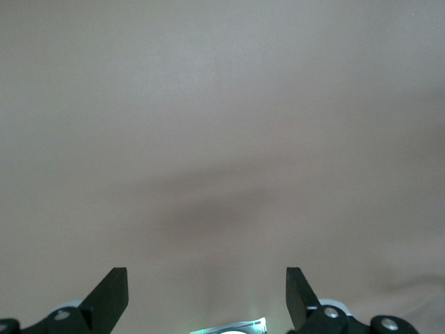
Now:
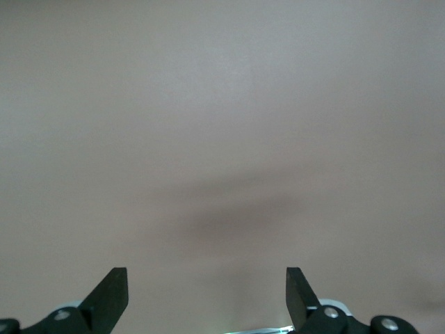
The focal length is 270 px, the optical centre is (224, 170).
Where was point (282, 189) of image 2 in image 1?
[250, 182]
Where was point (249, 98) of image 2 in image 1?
[213, 89]
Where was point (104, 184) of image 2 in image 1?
[61, 182]
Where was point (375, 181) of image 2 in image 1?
[341, 171]
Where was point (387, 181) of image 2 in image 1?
[352, 171]
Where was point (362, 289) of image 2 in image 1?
[330, 277]
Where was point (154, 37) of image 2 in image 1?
[109, 23]
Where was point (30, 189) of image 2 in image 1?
out of view
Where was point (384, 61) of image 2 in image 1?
[347, 52]
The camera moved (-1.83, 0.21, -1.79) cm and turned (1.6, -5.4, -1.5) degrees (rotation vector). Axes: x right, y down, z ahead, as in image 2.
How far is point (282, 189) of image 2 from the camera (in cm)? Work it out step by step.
Match in image 1: (250, 182)
Lens distortion: small
With the camera's turn undone = (250, 182) rotated by (-1.6, 5.4, 1.5) degrees = (276, 191)
Parallax in x = 276 - 282 = -6 px, too small to triangulate
Estimated depth: about 60.4 cm
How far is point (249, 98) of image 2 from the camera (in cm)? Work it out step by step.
Match in image 1: (213, 89)
Lens distortion: small
With the camera's turn undone = (213, 89) rotated by (-1.6, 5.4, 1.5) degrees = (240, 97)
Parallax in x = 240 - 249 = -9 px, too small to triangulate
Estimated depth: about 56.7 cm
